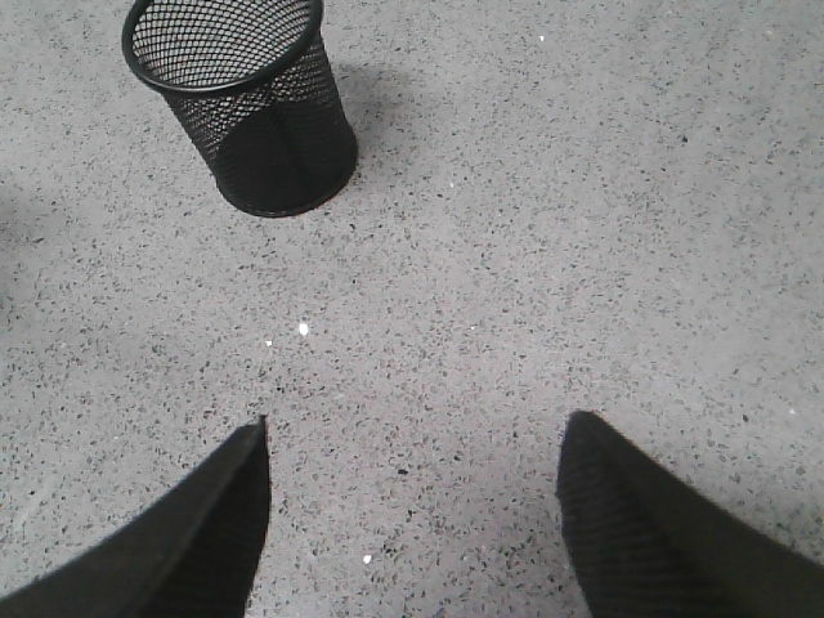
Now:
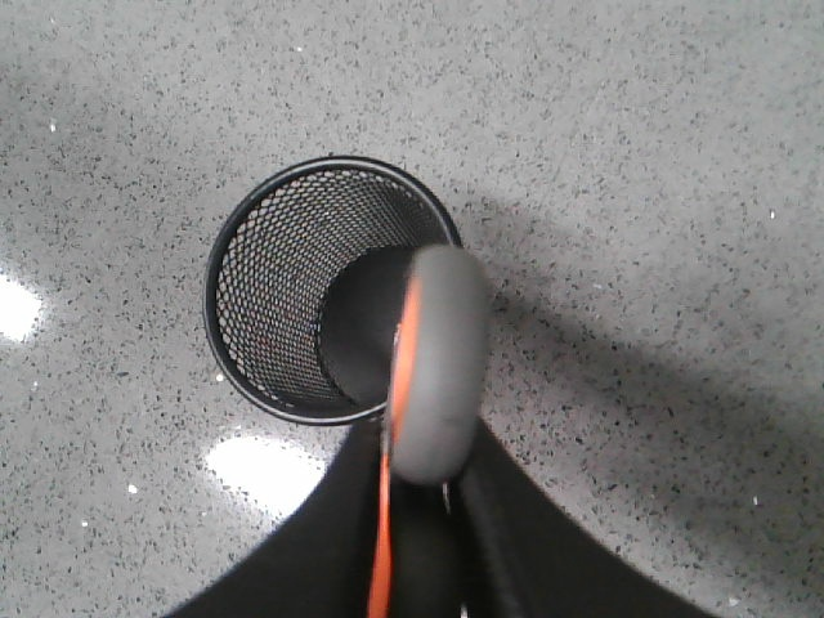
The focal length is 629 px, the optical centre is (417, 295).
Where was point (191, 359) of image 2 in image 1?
[104, 215]
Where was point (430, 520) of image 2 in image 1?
moved
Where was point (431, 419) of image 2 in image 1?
moved
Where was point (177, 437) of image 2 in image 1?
[94, 272]
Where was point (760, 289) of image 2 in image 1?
[548, 81]
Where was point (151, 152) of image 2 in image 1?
[58, 83]
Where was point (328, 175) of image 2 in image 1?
out of view
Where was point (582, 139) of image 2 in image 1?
[408, 21]
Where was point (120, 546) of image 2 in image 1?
[42, 369]
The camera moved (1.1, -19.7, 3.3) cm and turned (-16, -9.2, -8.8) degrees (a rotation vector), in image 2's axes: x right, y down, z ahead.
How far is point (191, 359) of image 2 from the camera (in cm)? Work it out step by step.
In image 1: (104, 215)
Lens distortion: small
Corrected for the turn = (104, 215) rotated by (16, 9.2, 8.8) degrees = (230, -5)
Shift in y = -5 − 359 = -364 px
Pixels from centre = -5 − 295 = -300 px
Depth = (focal length × move down − pixels from centre × move ahead) / shift = (629 × (-19.7) − (-300) × 3.3) / (-364) = (-12391.3 − (-990)) / (-364) = -11401.3 / (-364) = 31.3 cm
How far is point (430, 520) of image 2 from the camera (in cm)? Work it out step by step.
In image 1: it moved, so can't triangulate
Estimated depth ≈ 9.0 cm
